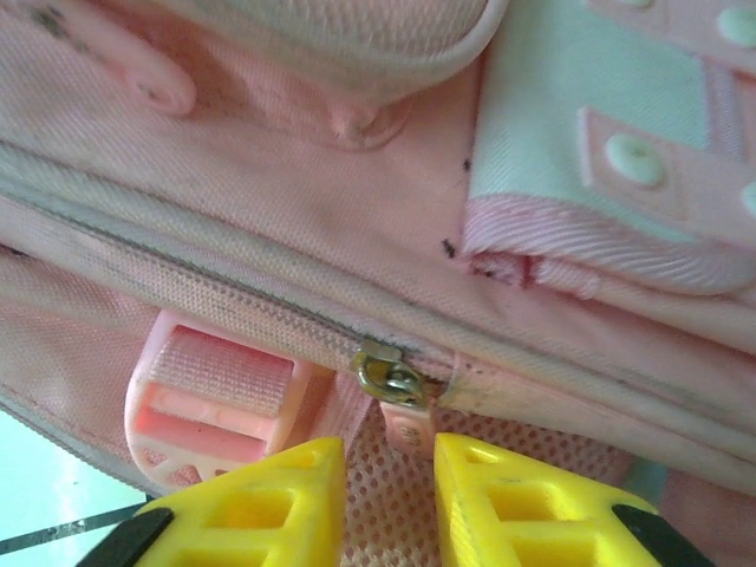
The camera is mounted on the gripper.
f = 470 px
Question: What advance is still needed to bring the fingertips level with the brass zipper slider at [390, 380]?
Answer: 1.4 cm

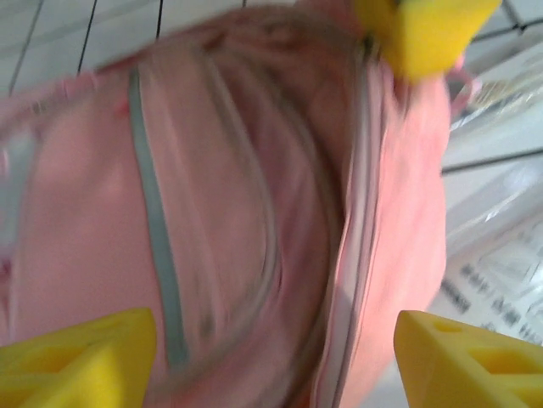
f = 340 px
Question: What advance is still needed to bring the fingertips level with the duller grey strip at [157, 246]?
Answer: 7.8 cm

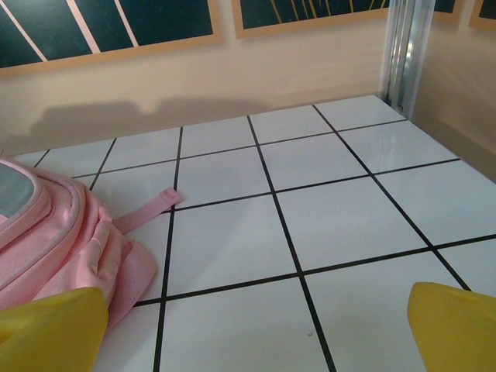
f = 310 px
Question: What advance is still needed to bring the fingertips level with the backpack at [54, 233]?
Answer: 9.5 cm

